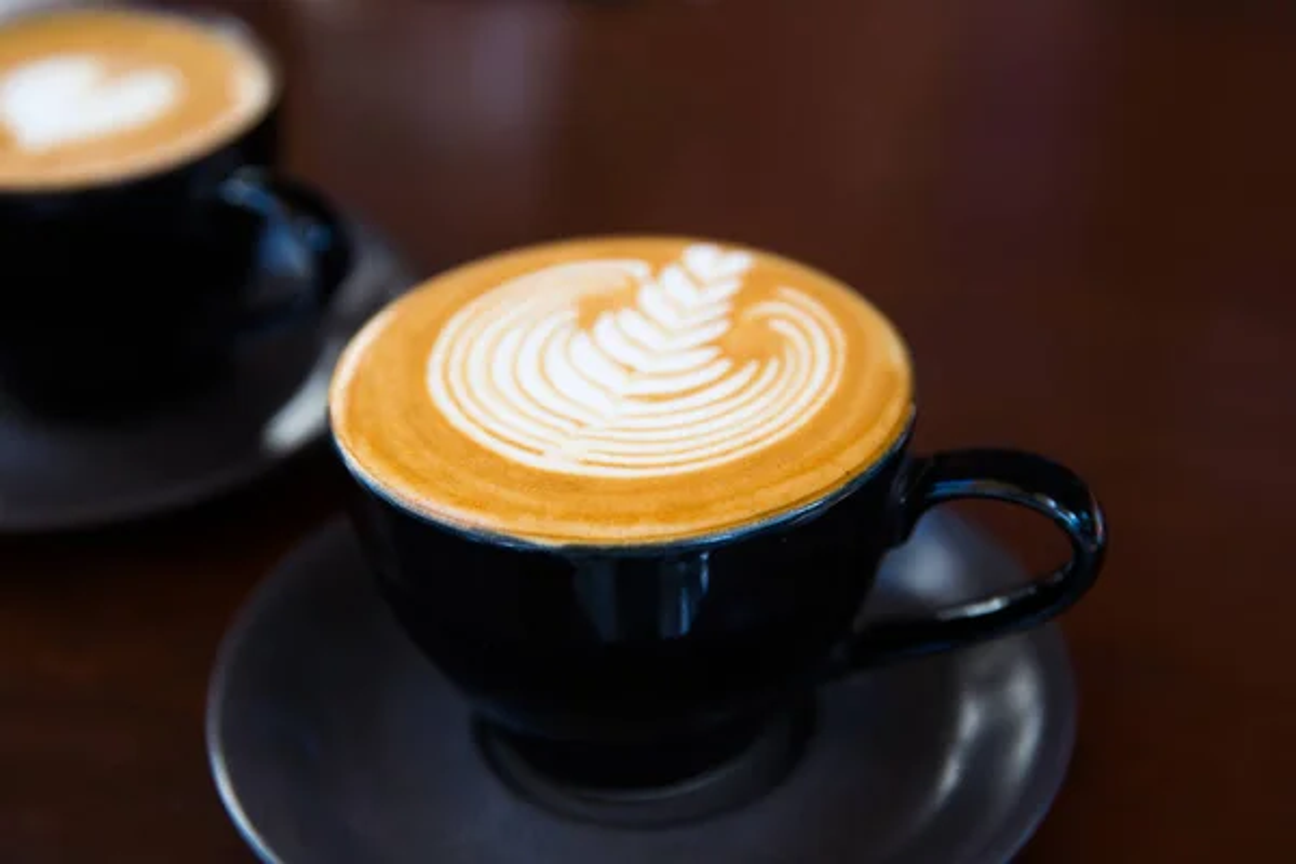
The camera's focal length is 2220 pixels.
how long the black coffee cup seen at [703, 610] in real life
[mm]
112 millimeters
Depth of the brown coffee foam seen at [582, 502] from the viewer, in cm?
35.0 centimeters
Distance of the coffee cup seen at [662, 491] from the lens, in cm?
35.1 centimeters
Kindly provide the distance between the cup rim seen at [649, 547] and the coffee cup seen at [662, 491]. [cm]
1.5 centimeters
